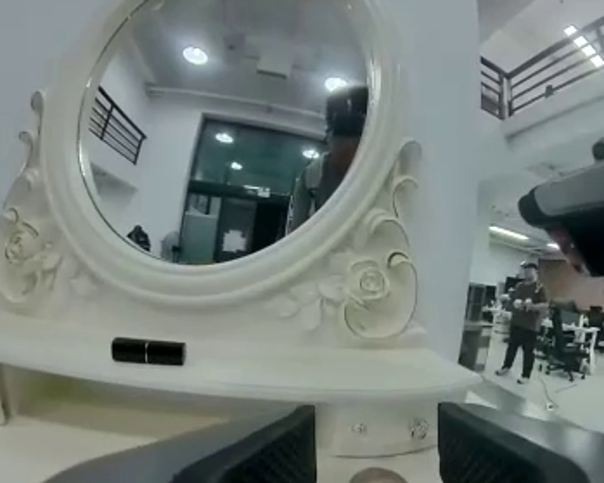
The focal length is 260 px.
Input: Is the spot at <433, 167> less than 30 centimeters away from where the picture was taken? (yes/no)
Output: no
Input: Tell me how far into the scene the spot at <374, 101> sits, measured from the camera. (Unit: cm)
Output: 37.5 centimeters
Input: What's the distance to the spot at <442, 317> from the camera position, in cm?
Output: 39.7 centimeters
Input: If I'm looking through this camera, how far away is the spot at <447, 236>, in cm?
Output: 41.0 centimeters
